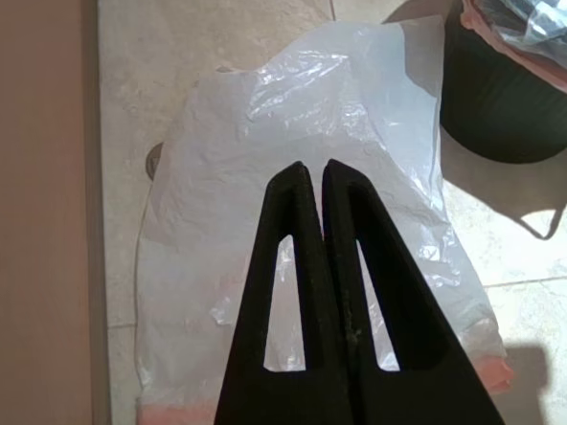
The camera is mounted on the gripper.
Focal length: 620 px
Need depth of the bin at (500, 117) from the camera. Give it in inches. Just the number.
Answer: 26.1
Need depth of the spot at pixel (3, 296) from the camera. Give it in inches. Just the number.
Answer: 15.4
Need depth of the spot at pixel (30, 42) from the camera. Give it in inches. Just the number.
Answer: 19.6
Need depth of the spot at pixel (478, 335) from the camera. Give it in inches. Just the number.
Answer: 21.2
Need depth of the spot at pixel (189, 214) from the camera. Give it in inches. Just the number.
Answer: 22.8
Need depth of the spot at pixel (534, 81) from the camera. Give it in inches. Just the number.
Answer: 22.5
